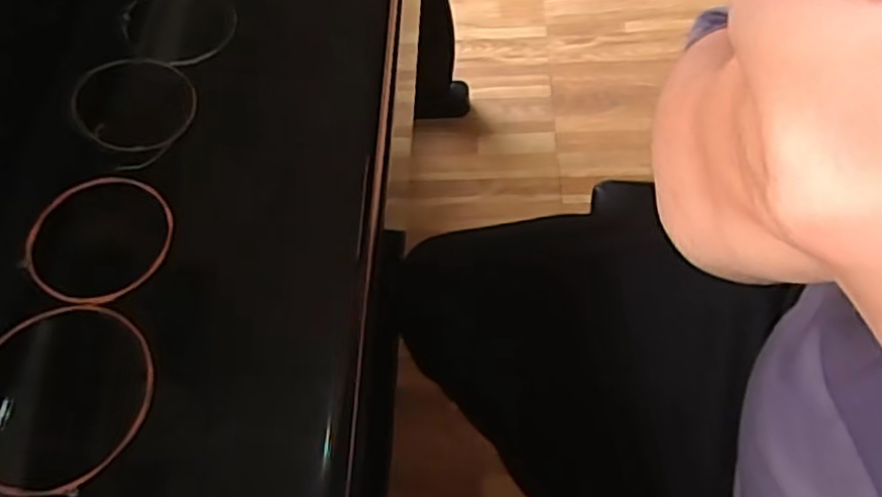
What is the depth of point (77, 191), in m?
0.340
